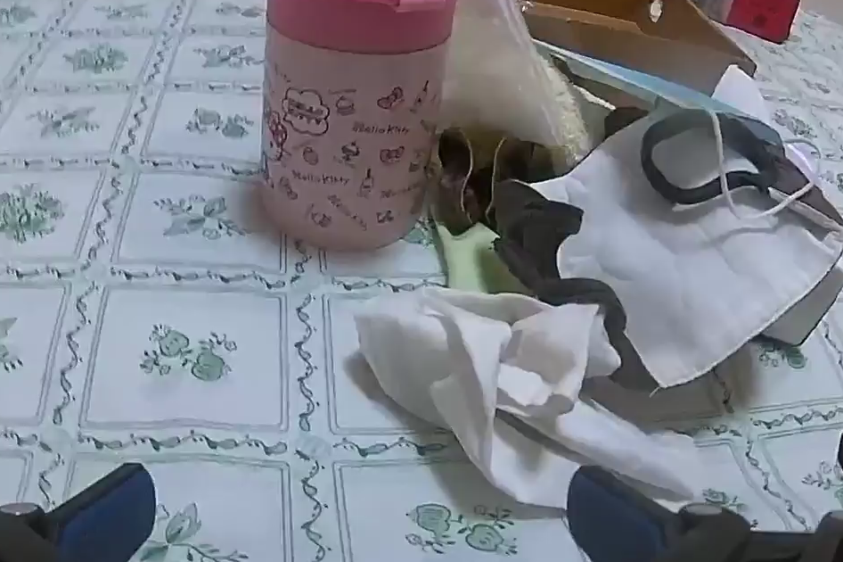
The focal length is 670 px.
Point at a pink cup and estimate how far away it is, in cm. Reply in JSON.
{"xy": [362, 0], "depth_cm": 23.1}
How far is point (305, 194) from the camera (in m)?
0.309
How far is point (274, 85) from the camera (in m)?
0.282
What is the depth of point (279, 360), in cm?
27.4
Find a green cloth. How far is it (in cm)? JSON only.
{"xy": [470, 262], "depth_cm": 31.5}
